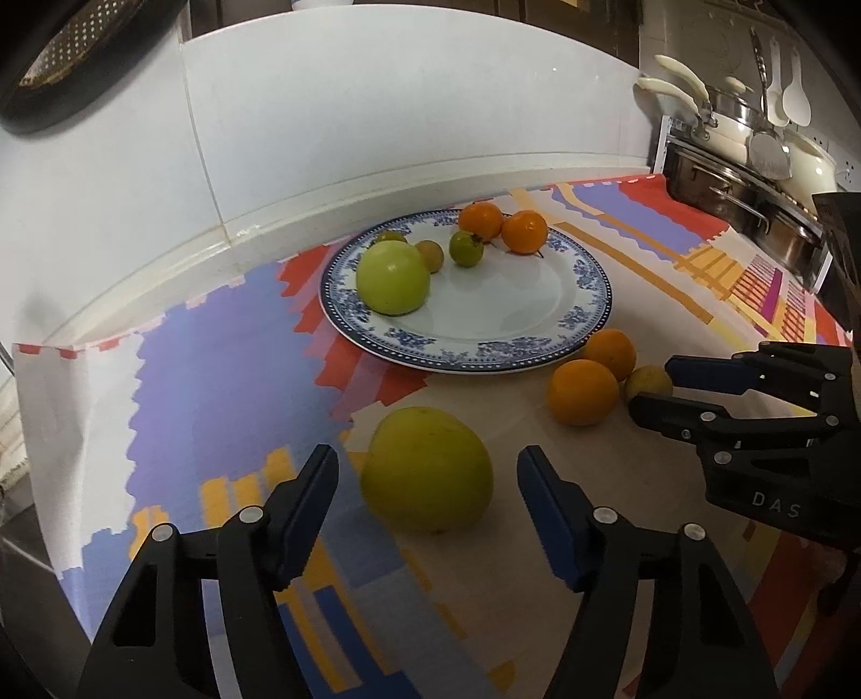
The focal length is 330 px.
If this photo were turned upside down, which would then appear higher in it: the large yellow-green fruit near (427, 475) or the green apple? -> The large yellow-green fruit
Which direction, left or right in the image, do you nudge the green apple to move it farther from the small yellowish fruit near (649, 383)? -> Left
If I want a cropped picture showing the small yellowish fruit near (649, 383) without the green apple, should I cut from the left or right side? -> Left
